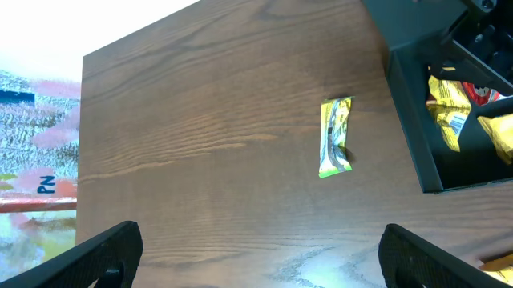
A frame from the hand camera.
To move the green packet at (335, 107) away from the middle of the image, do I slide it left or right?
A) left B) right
B
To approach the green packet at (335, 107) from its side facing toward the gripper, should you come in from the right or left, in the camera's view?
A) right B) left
B
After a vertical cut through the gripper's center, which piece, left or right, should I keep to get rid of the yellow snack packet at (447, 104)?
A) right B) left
B
